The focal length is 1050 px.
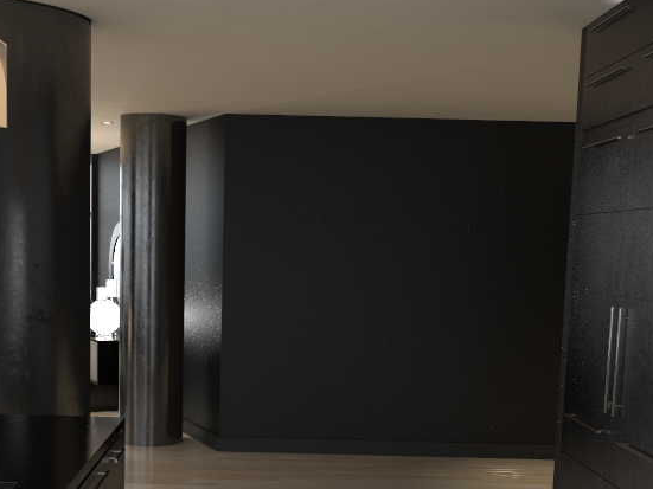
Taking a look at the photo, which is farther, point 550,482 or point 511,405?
point 511,405

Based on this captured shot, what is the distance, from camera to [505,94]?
23.8ft

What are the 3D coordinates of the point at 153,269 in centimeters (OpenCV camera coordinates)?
(-142, 20, 858)

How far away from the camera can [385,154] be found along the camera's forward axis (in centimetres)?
858

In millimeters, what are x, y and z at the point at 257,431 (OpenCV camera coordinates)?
(-564, 1539, 8508)

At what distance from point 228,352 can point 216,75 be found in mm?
2658

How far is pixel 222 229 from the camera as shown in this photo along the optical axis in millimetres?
8519

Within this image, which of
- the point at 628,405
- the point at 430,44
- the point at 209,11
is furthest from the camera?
the point at 430,44

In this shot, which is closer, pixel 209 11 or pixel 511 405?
pixel 209 11

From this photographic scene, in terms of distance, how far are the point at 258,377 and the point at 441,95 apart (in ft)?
8.91

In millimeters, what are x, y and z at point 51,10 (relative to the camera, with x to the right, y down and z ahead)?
(-1236, -1044, 4813)

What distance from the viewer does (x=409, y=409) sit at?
8578mm

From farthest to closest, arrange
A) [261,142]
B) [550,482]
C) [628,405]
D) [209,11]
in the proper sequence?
[261,142]
[550,482]
[209,11]
[628,405]

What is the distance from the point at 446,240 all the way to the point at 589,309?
154 inches

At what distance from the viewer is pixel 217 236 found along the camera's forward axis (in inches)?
339

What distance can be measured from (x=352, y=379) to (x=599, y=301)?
4.18 meters

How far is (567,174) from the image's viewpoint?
8.66m

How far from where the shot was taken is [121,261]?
8715mm

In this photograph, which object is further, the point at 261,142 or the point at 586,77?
the point at 261,142

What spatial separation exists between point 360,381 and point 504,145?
7.24ft

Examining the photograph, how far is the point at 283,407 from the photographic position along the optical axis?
852 centimetres

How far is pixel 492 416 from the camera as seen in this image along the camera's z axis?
28.3 feet

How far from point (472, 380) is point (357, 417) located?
988 millimetres
